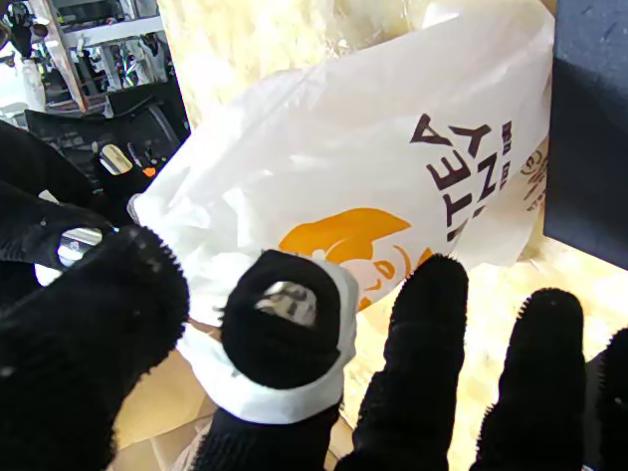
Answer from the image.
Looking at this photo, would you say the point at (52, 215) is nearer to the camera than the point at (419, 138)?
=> Nope.
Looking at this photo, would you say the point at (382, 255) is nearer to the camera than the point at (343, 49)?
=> Yep.
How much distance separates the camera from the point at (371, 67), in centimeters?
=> Roughly 16.4 cm.
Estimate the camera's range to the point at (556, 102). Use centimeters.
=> Roughly 18.3 cm.
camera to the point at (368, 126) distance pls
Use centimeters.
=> Roughly 15.9 cm.
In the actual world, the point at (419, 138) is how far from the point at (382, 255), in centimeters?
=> Roughly 3.6 cm.
